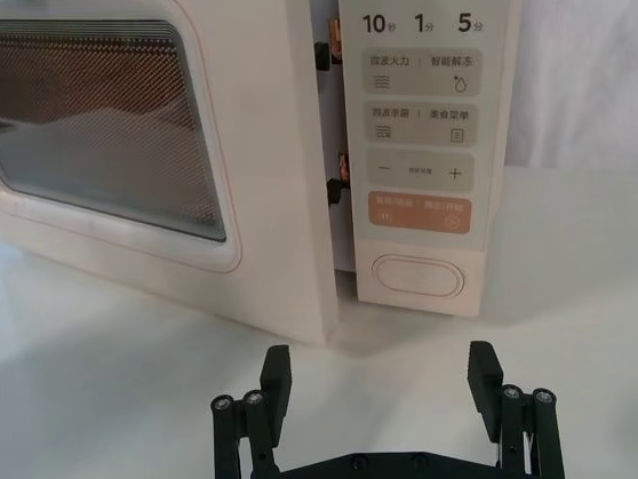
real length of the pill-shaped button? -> 5.6 cm
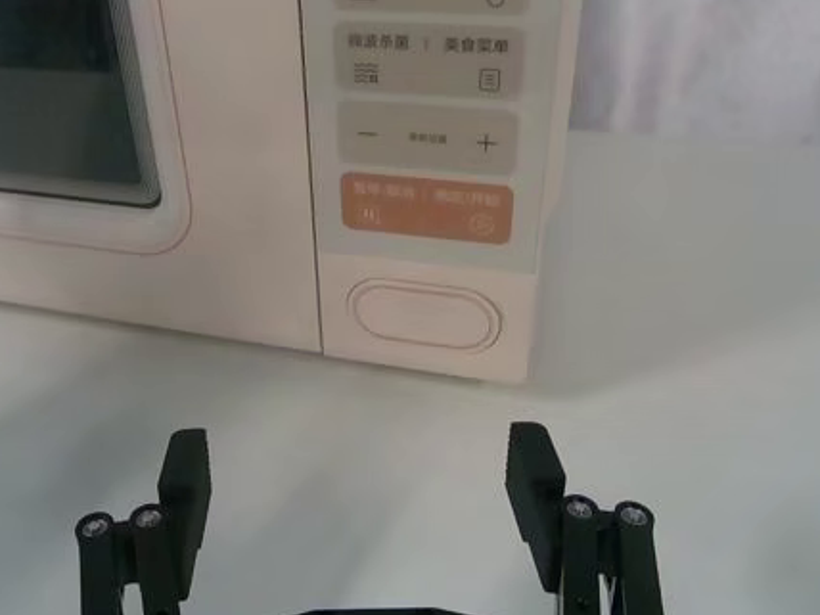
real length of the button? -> 5.7 cm
